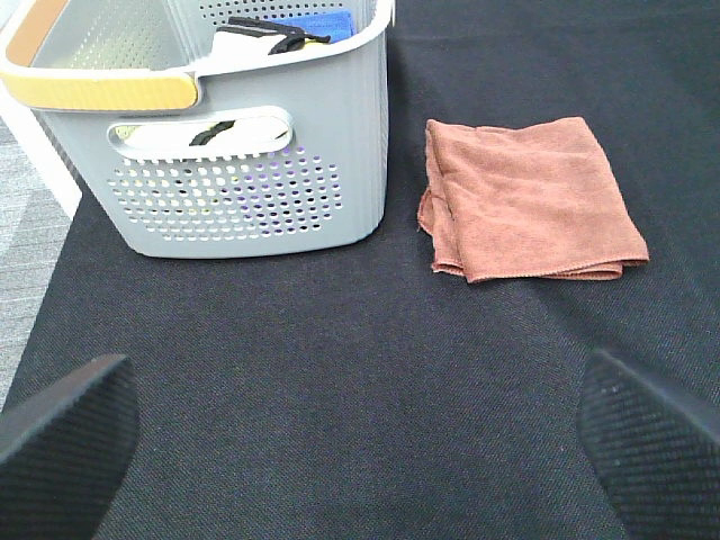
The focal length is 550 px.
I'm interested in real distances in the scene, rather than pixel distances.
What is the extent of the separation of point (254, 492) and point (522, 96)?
417 millimetres

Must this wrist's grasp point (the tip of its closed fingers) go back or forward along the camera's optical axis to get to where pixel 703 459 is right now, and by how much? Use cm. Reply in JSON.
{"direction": "back", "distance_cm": 3.6}

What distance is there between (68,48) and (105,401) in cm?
36.6

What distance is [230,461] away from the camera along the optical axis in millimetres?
338

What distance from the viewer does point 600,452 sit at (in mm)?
114

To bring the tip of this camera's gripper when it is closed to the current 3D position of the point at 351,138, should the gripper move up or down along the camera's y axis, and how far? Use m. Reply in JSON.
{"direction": "up", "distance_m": 0.098}

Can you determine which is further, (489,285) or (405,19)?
(405,19)

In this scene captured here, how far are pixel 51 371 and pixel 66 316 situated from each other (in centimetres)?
4.5

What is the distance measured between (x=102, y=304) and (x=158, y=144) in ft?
0.47

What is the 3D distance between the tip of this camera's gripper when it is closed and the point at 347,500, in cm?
22.7

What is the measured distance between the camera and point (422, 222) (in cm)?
43.6

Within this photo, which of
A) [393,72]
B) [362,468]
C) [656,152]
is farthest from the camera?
[393,72]

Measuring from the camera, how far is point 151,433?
1.163ft

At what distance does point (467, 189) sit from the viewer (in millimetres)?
432

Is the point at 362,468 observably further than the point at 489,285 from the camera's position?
No

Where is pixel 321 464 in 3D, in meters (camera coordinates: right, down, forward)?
(-0.022, 0.130, 0.331)

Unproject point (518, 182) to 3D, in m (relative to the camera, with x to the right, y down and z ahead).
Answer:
(0.126, -0.049, 0.438)

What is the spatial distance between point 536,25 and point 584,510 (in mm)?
500

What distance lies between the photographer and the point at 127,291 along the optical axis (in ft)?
1.40

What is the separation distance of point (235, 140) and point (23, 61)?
0.13 m

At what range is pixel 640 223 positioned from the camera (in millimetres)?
425

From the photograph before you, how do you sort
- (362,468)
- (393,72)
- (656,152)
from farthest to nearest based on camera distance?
(393,72) > (656,152) > (362,468)

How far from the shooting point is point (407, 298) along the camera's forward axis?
39.9 centimetres

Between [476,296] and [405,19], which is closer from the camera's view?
[476,296]

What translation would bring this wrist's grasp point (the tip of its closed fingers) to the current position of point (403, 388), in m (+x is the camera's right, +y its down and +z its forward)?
(0.029, 0.060, 0.235)

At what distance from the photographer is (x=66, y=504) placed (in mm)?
92

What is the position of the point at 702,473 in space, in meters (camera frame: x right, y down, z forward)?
(0.052, 0.035, 0.085)
